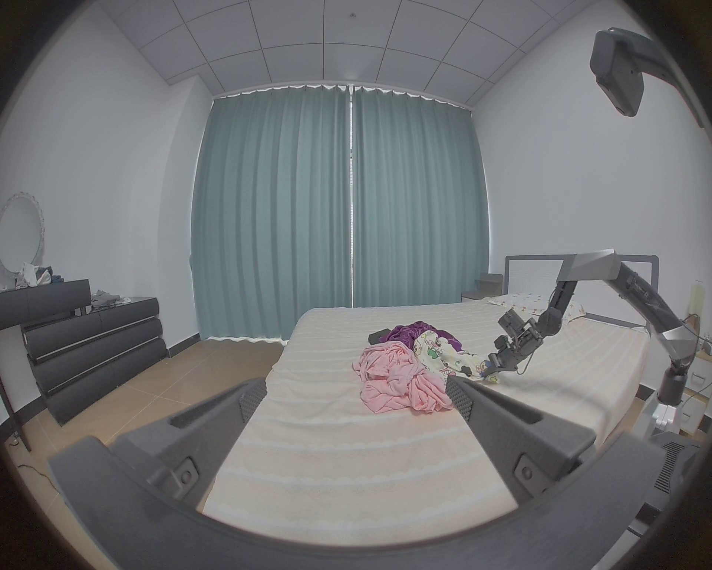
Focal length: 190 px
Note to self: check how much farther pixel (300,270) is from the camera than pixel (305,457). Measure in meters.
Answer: Pixel (300,270) sits 1.51 metres further back.
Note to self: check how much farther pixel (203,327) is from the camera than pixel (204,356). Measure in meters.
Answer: Pixel (203,327) sits 0.30 metres further back.
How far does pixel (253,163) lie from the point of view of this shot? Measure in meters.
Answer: I'd say 1.62 metres.
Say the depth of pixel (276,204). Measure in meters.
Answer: Pixel (276,204) sits about 1.69 metres away.
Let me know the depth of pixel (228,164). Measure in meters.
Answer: It's roughly 1.58 metres from the lens.
